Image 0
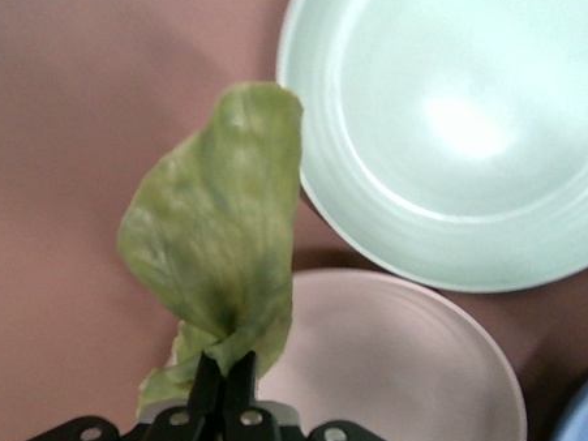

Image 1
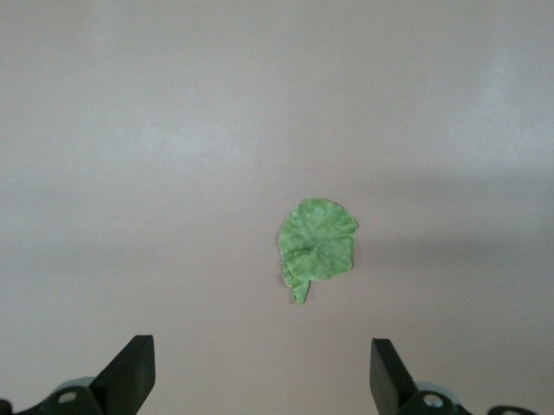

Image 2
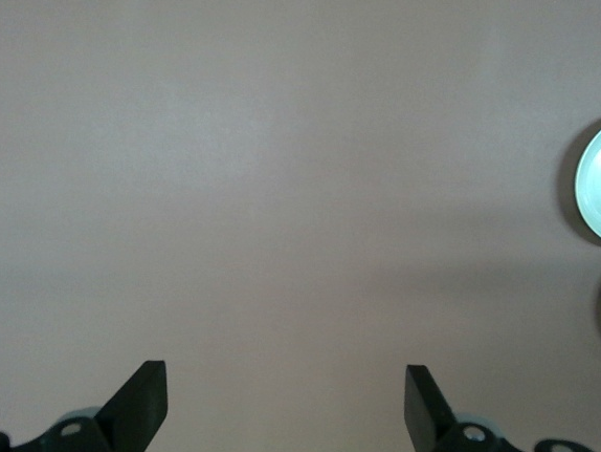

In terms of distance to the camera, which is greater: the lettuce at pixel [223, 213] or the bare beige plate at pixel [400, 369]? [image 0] Farther: the bare beige plate
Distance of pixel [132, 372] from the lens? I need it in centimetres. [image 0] I'd estimate 29.6 cm.
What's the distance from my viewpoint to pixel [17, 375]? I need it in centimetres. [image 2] The camera is 68.7 cm from pixel [17, 375].
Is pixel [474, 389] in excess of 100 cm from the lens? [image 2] No
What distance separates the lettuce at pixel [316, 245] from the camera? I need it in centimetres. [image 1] I'd estimate 49.9 cm.
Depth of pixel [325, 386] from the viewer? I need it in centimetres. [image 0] Pixel [325, 386] sits about 29.2 cm away.
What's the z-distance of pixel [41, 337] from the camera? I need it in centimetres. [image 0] Approximately 29.0 cm.
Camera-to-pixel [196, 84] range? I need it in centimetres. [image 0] About 25.3 cm from the camera.
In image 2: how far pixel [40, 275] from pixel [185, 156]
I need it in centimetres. Best guess: 31.0 cm.
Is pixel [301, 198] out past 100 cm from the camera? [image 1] No
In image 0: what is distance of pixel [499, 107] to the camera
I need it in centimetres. Somewhere near 25.0 cm.
